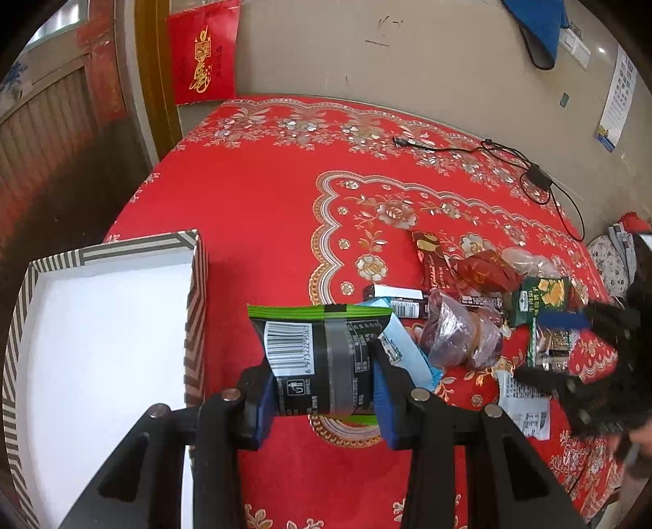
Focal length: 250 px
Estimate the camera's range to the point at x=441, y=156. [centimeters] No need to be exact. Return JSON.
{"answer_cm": 38}
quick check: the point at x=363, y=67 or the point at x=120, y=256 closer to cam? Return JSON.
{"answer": "point at x=120, y=256"}
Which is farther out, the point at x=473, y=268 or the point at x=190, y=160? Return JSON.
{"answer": "point at x=190, y=160"}
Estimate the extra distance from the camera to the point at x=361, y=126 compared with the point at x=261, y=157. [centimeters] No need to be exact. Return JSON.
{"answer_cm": 10}
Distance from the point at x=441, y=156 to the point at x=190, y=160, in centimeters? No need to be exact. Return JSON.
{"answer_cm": 39}
